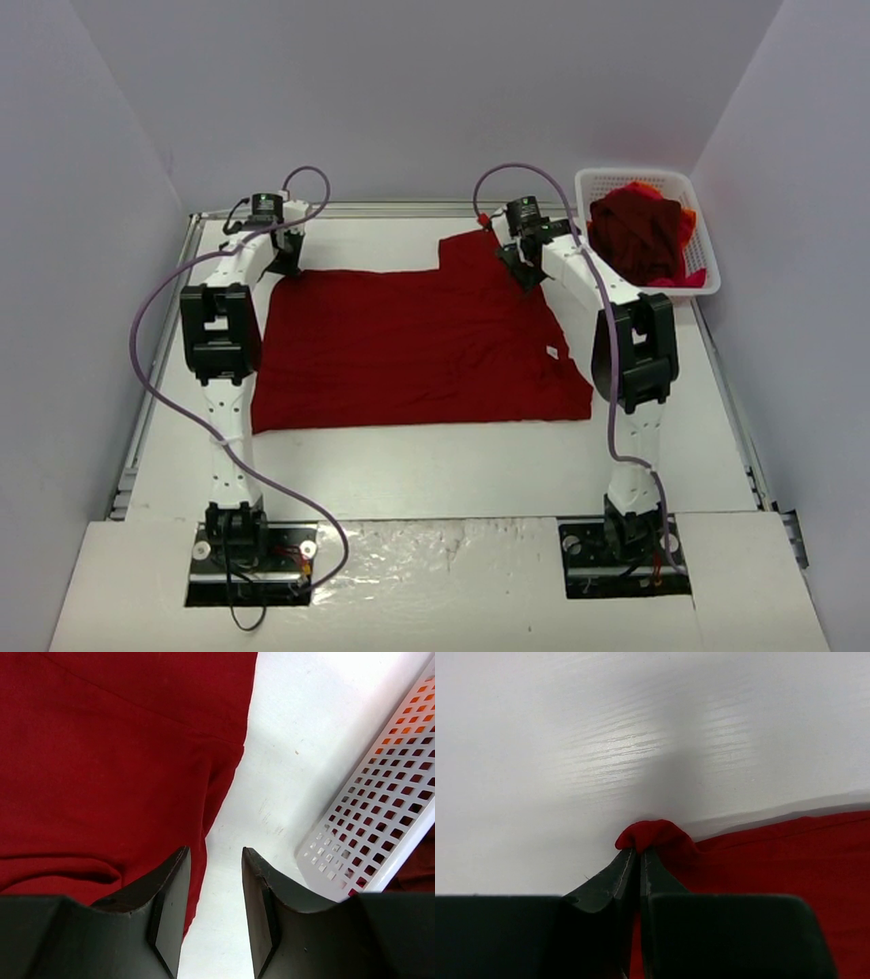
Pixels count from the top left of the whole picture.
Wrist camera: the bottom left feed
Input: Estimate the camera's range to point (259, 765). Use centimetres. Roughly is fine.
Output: 23
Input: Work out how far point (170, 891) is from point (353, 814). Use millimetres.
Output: 194
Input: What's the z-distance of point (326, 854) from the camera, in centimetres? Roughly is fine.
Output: 24
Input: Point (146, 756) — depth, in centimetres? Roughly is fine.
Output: 19
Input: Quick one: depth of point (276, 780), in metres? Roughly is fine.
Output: 0.24
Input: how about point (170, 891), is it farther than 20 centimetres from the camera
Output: no
